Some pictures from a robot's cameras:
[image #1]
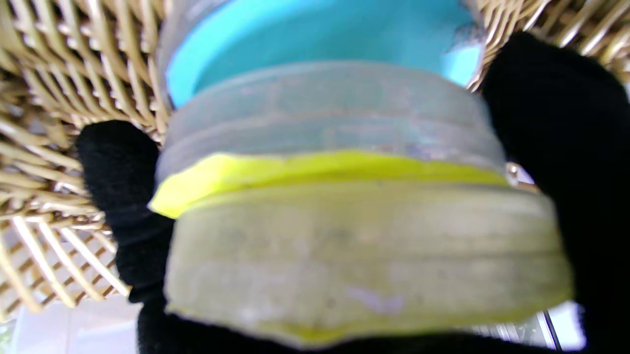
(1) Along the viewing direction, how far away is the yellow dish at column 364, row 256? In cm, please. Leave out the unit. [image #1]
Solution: 5.0
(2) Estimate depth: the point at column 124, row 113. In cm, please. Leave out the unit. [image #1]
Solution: 9.9
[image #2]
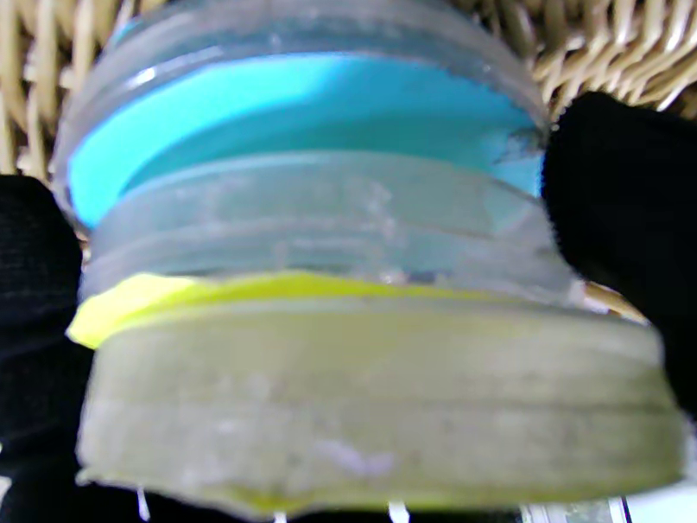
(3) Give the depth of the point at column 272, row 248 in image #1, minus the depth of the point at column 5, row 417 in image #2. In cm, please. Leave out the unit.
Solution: -2.3
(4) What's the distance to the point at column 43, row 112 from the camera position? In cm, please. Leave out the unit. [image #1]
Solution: 8.8
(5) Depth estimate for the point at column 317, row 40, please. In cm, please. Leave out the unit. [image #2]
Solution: 6.3
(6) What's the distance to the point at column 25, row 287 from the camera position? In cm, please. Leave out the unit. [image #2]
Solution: 8.0
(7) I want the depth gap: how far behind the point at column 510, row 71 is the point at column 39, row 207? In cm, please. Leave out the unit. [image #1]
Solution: 4.0
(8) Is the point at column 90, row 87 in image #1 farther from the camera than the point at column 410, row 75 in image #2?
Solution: Yep
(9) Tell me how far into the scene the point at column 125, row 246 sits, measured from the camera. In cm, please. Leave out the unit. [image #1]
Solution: 7.3
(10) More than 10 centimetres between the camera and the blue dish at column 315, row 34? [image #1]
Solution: Nope
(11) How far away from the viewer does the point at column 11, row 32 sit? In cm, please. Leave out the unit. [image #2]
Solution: 6.9
